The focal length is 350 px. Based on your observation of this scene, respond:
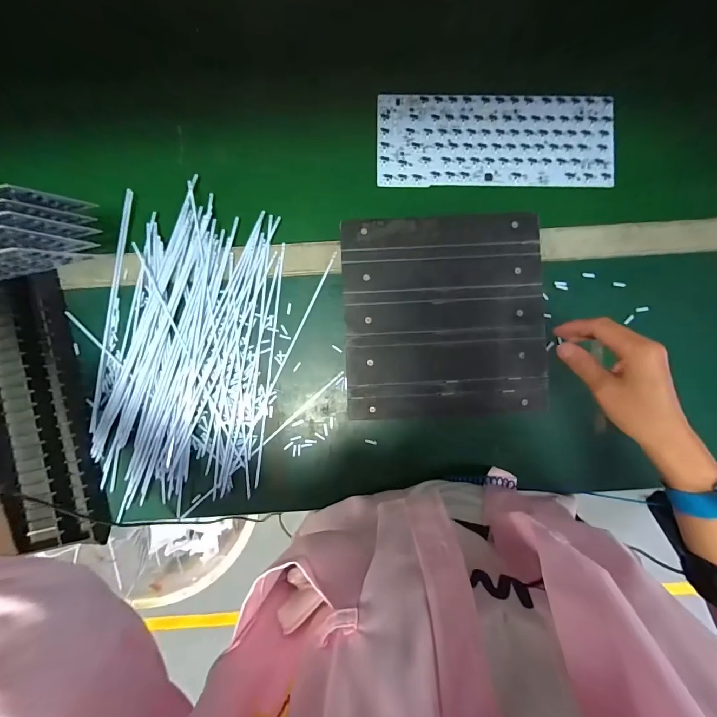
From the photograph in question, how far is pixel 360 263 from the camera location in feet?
1.442

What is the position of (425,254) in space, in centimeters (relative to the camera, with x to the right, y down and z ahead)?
(8.3, -12.9, 43.6)

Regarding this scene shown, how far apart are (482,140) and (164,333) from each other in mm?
482

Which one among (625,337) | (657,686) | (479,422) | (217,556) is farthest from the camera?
(217,556)

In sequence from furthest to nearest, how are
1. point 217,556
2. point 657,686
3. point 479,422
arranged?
1. point 217,556
2. point 479,422
3. point 657,686

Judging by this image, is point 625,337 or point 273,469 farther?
point 273,469

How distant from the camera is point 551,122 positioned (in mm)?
469

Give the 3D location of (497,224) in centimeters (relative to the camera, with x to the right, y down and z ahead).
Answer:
(17.5, -16.9, 44.3)

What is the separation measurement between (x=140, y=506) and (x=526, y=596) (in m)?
0.444

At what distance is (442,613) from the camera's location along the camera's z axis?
7.27 inches

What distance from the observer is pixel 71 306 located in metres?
0.459

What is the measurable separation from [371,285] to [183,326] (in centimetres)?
24.2

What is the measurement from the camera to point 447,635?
0.178 m

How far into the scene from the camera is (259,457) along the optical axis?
0.450m

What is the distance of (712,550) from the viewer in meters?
0.248

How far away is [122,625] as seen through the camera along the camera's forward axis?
22.4cm

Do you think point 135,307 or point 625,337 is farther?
point 135,307

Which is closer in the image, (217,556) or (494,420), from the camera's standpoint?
(494,420)

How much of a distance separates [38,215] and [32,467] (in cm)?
31.8

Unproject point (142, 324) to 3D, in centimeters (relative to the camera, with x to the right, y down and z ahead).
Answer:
(-27.3, -4.3, 45.4)

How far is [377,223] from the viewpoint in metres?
0.442

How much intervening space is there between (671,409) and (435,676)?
0.235m

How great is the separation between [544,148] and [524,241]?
13.9cm
